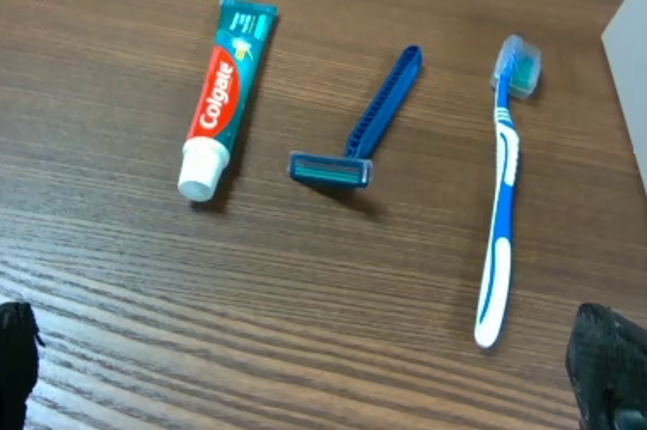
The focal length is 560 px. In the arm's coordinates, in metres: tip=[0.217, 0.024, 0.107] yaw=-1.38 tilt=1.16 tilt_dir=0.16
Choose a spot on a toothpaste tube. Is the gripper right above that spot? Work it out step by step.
Toothpaste tube: at (246, 19)
Spot straight below the gripper: below the image
Offset right in the image: about -0.027 m
Offset up in the image: about 0.220 m
Image right, in the arm's axes = (cos(yaw), sin(yaw)) = (cos(-1.38), sin(-1.38)) = (0.190, -0.982)
Image up, in the arm's axes = (-sin(yaw), cos(yaw)) = (0.982, 0.190)
Move = offset right * image right + offset up * image up = -0.027 * (0.190, -0.982) + 0.220 * (0.982, 0.190) = (0.211, 0.068) m
Goal = tip + move = (0.217, 0.024) + (0.211, 0.068) = (0.428, 0.092) m
Distance to move = sqrt(0.211^2 + 0.068^2) = 0.222 m
Lined up (within 0.02 m)? 0.222 >= 0.02, so no
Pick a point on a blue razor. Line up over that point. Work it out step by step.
Blue razor: at (345, 173)
Spot straight below the gripper: below the image
Offset right in the image: about 0.027 m
Offset up in the image: about 0.116 m
Image right, in the arm's axes = (cos(yaw), sin(yaw)) = (cos(-1.38), sin(-1.38)) = (0.190, -0.982)
Image up, in the arm's axes = (-sin(yaw), cos(yaw)) = (0.982, 0.190)
Move = offset right * image right + offset up * image up = 0.027 * (0.190, -0.982) + 0.116 * (0.982, 0.190) = (0.119, -0.004) m
Goal = tip + move = (0.217, 0.024) + (0.119, -0.004) = (0.336, 0.020) m
Distance to move = sqrt(0.119^2 + (-0.004)^2) = 0.119 m
Lined up to begin with (within 0.02 m)? 0.119 >= 0.02, so no
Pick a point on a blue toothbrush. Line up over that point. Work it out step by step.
Blue toothbrush: at (516, 75)
Spot straight below the gripper: below the image
Offset right in the image: about 0.128 m
Offset up in the image: about 0.192 m
Image right, in the arm's axes = (cos(yaw), sin(yaw)) = (cos(-1.38), sin(-1.38)) = (0.190, -0.982)
Image up, in the arm's axes = (-sin(yaw), cos(yaw)) = (0.982, 0.190)
Move = offset right * image right + offset up * image up = 0.128 * (0.190, -0.982) + 0.192 * (0.982, 0.190) = (0.213, -0.089) m
Goal = tip + move = (0.217, 0.024) + (0.213, -0.089) = (0.430, -0.065) m
Distance to move = sqrt(0.213^2 + (-0.089)^2) = 0.231 m
Lined up to begin with (within 0.02 m)? 0.231 >= 0.02, so no
